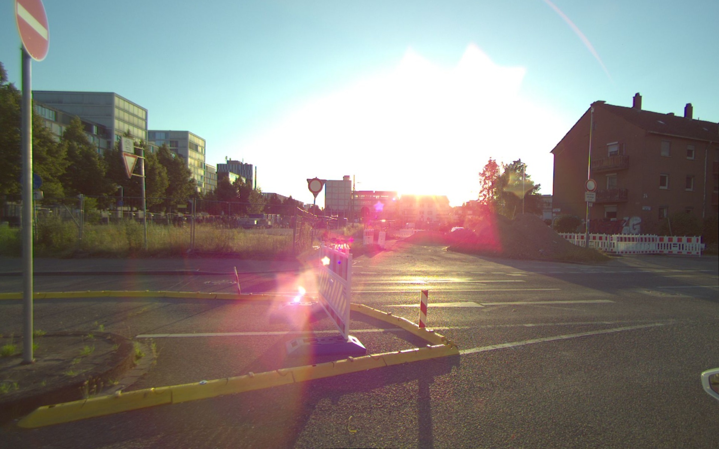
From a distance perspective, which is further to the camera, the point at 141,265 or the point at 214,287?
the point at 141,265

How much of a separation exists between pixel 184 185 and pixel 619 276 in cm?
6474

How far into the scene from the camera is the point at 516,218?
22.4 m

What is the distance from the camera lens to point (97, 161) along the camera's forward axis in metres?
44.1

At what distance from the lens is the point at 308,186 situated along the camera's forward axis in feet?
47.6

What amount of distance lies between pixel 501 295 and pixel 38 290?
9119 mm

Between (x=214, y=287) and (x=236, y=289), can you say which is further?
(x=214, y=287)

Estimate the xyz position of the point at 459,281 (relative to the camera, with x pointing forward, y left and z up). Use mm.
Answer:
(9525, -2519, -1340)

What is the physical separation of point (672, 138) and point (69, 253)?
43.4 m

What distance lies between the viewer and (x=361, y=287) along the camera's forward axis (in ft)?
26.8

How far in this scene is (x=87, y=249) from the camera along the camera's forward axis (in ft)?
39.8

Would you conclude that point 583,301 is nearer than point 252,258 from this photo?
Yes

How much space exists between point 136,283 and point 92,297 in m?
1.45

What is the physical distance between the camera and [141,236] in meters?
12.5

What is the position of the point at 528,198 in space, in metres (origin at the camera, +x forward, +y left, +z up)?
(58.73, -26.52, 4.44)

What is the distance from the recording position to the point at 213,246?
13.2m

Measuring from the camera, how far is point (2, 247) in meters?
12.9

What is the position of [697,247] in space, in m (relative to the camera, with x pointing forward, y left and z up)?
(22.01, -20.01, -1.20)

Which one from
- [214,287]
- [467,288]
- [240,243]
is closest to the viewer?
[214,287]

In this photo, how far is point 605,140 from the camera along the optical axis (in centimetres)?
3390

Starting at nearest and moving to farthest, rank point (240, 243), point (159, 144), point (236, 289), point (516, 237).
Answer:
point (236, 289) → point (240, 243) → point (516, 237) → point (159, 144)

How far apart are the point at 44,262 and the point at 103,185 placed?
1626 inches

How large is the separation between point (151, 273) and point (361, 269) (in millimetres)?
5719
